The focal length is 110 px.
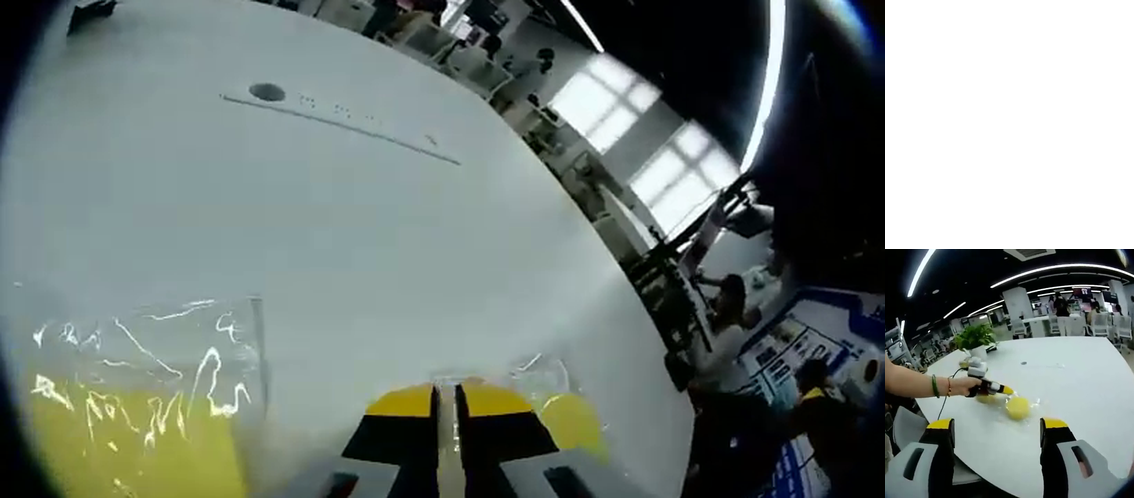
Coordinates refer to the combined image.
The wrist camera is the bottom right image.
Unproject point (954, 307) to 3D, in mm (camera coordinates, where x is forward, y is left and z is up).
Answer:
(4129, 2595, 3246)

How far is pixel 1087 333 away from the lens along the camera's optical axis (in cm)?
217.4

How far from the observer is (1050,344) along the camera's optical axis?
86.8 centimetres

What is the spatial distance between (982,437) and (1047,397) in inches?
10.68

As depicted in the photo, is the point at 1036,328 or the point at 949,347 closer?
the point at 1036,328

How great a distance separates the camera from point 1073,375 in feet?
1.47

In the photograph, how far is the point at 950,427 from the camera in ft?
0.26

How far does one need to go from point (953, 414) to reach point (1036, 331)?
10.358 feet

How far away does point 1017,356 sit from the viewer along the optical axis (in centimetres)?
80.8

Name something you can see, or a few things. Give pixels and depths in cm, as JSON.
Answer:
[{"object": "table", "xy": [1079, 379], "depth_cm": 42.0}, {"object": "round yellow block", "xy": [1017, 407], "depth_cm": 33.7}, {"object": "potted plant", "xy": [973, 338], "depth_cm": 80.5}]

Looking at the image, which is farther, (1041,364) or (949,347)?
(949,347)

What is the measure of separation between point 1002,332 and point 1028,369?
472.8 centimetres

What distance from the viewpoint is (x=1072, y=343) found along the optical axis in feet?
2.56

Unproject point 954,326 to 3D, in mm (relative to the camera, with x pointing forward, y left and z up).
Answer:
(4682, 2743, 2399)

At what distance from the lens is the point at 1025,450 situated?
0.797 ft

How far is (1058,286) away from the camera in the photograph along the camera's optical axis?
4.04 metres

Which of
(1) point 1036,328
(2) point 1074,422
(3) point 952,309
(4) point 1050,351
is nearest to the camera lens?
(2) point 1074,422

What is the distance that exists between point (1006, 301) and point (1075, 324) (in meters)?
3.83
